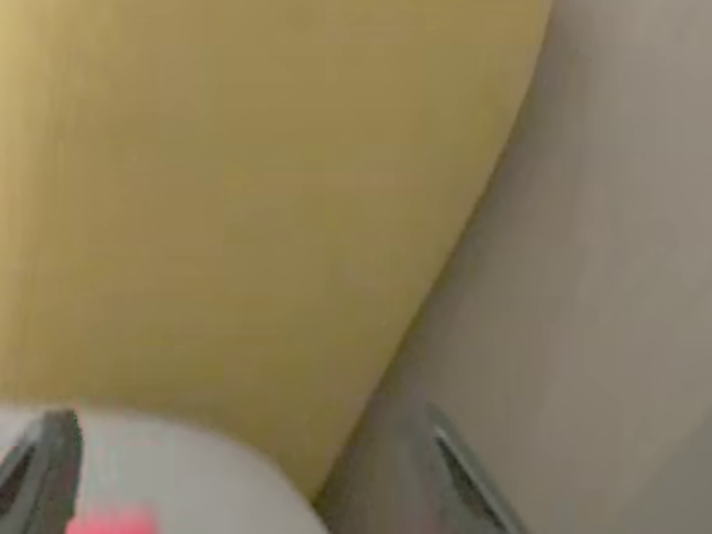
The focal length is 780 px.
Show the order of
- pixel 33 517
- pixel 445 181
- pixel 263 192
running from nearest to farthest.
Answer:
pixel 33 517 → pixel 263 192 → pixel 445 181

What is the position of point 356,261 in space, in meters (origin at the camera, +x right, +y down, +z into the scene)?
(-0.001, -0.003, 0.486)

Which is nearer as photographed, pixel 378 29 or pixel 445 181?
pixel 378 29

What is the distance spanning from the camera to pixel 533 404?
1.594 ft

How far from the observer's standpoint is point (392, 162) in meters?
0.454

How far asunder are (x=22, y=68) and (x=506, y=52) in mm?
256

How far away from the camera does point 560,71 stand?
0.503 m

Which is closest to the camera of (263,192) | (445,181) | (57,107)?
(57,107)

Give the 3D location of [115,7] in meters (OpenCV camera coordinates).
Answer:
(-0.112, -0.121, 0.364)

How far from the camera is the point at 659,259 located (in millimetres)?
431

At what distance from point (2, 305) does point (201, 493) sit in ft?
0.570

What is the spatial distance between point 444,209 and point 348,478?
0.249m

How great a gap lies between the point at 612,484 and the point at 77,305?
310mm

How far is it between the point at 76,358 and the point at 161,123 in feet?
0.501

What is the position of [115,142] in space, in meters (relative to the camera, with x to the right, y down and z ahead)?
(-0.120, -0.063, 0.385)

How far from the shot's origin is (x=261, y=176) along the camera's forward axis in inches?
16.66

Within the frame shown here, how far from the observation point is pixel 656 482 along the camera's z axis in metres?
0.415

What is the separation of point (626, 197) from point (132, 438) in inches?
11.69

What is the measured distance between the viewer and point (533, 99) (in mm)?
517

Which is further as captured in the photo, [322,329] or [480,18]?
[322,329]

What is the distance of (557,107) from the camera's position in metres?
0.503

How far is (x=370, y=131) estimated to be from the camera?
437mm

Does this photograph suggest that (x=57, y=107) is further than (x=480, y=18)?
No
